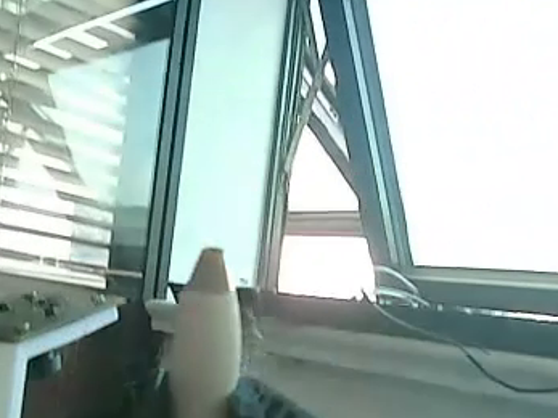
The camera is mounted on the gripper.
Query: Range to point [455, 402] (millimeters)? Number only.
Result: 516
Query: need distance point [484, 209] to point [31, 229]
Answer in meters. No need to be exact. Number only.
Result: 0.45
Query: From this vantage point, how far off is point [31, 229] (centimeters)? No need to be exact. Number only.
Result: 68
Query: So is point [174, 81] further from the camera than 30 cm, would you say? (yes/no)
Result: yes
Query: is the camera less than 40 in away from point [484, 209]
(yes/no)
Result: yes
